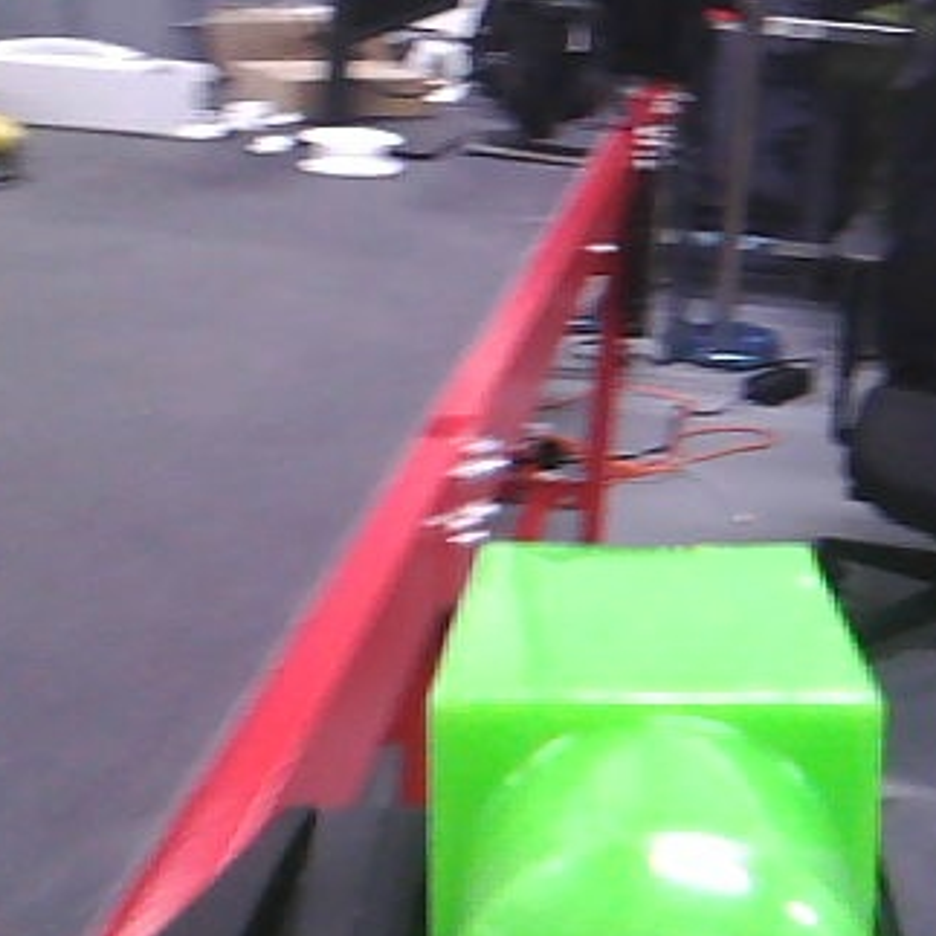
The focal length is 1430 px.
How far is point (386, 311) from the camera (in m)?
1.220
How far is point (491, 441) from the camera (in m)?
1.033
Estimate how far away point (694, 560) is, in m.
0.112
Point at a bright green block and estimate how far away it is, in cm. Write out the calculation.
Location: (650, 714)
Edge pixels: (433, 896), (873, 896)
Span in the image = 873 - 433 = 440 px
Actual span: about 2.8 cm
Depth = focal length * actual span / span in the image = 1430 * 2.8 / 440 = 9.1 cm
